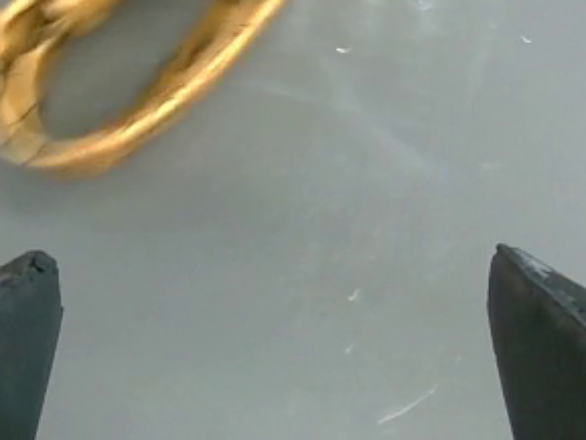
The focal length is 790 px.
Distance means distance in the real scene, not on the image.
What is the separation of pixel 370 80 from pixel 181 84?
3.11 inches

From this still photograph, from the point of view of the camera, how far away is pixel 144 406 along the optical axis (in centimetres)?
32.1

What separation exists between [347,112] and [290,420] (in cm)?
12.9

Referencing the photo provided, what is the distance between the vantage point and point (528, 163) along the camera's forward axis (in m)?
0.340

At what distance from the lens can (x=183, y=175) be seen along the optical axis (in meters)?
0.322

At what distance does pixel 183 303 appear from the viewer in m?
0.323

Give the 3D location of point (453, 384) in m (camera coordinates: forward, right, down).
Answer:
(0.337, 0.066, 0.068)

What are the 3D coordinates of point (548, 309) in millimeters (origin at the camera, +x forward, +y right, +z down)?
(118, 37, 13)

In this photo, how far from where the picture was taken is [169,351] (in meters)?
0.322

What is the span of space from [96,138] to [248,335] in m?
0.100

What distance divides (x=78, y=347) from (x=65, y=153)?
0.257ft

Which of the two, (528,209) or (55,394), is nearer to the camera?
(55,394)

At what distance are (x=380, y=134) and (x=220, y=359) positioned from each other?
11.4 centimetres

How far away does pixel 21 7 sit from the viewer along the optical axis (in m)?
0.285

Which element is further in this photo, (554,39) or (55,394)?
(554,39)

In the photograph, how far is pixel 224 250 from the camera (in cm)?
32.5

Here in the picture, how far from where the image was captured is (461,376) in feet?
1.107

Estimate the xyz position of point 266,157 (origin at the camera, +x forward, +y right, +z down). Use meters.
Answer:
(0.327, -0.011, -0.026)

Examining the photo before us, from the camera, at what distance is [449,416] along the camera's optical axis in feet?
1.105

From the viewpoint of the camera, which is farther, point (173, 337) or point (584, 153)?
point (584, 153)

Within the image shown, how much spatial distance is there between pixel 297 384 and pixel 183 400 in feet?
0.152
